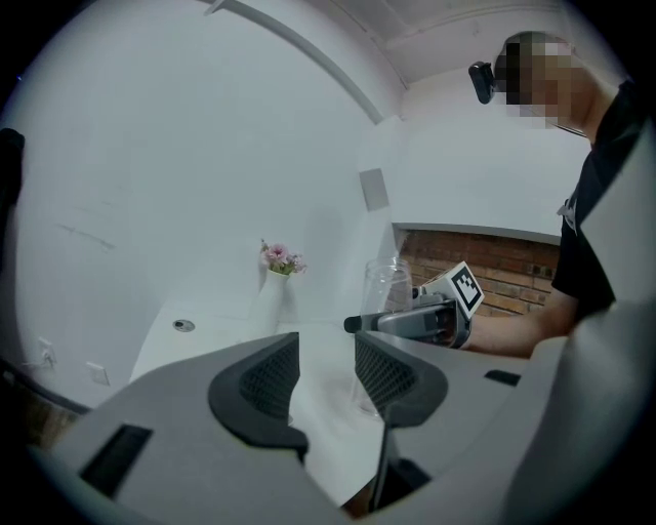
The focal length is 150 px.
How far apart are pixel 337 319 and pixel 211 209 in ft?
2.462

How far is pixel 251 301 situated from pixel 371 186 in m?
0.805

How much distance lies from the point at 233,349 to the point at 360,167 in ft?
3.099

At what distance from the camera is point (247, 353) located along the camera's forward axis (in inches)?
2.51

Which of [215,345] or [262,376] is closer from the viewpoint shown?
[262,376]

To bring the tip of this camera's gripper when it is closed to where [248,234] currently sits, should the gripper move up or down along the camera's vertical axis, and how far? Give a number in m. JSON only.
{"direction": "up", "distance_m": 0.148}

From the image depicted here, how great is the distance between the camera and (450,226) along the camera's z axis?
23.98 inches

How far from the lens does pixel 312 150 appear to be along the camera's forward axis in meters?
0.593

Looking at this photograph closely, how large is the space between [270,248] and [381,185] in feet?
2.108

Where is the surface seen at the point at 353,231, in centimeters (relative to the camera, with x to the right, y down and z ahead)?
(13.3, -16.2, 81.7)

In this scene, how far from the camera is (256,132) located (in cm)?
44.1

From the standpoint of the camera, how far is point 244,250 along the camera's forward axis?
0.502 metres

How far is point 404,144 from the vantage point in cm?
81.6

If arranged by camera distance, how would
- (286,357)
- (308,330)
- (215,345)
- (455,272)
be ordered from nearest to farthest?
1. (286,357)
2. (455,272)
3. (215,345)
4. (308,330)

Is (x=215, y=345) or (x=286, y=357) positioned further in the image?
(x=215, y=345)

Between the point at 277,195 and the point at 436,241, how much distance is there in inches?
31.88

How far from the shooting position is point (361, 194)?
32.28 inches

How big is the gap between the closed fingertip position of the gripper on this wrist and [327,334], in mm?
623

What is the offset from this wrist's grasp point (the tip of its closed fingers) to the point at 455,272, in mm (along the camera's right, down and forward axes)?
(173, -38, 73)

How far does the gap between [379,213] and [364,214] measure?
0.089 meters

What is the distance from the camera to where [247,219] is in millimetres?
492

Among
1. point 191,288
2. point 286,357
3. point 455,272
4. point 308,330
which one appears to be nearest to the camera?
point 286,357

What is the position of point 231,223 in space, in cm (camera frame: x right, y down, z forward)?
(-32.4, -12.8, 45.9)

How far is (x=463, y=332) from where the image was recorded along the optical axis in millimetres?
144

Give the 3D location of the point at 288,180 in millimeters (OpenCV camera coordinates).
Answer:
(-156, -316, 559)

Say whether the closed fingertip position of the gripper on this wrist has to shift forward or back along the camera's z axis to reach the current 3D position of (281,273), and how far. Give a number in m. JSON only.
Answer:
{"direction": "forward", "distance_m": 0.349}
